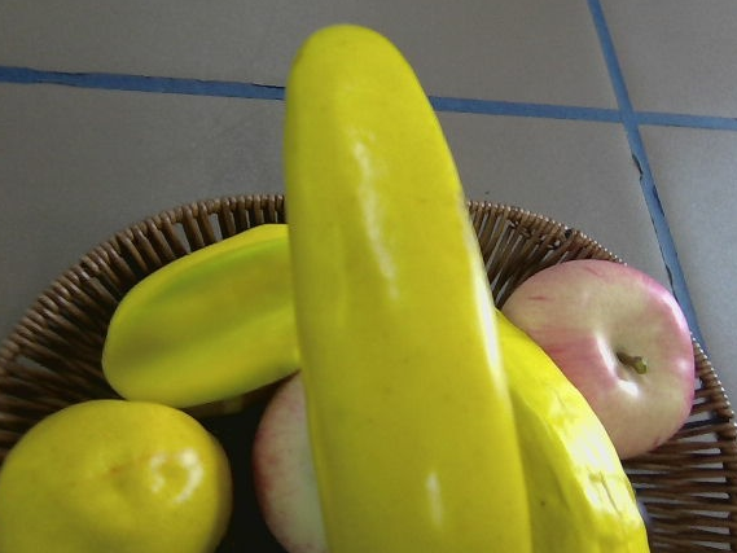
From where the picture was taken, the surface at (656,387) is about 22.9 cm away.
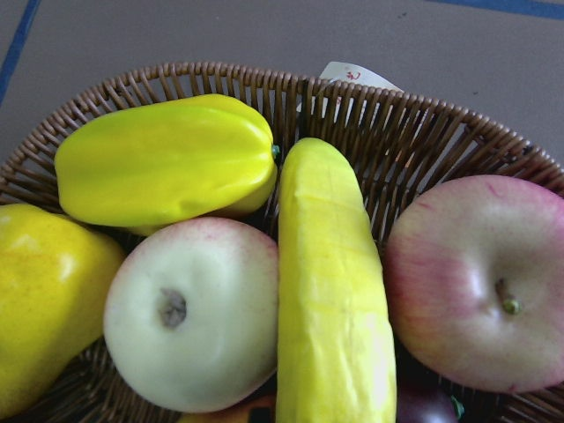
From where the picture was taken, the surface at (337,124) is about 20.4 cm away.
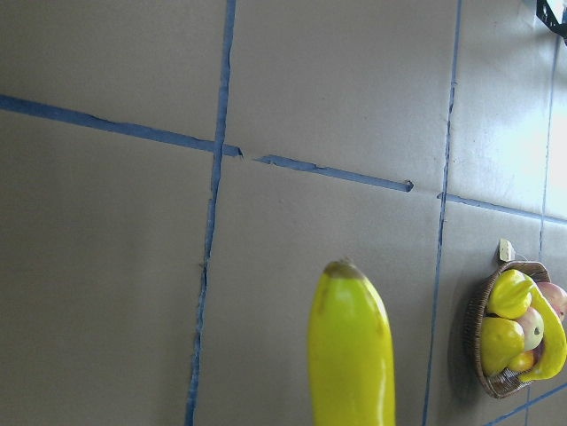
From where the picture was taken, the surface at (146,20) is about 33.7 cm away.
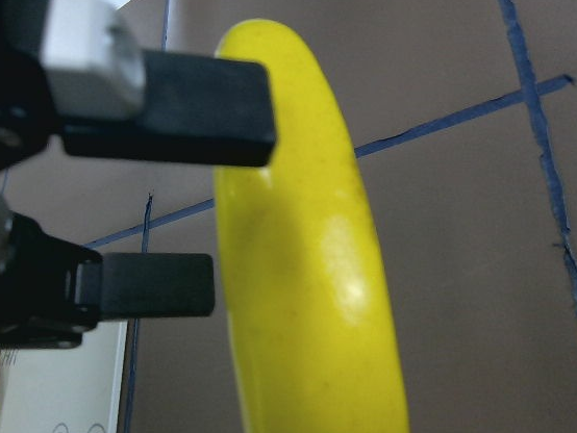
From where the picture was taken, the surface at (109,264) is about 17.4 cm away.
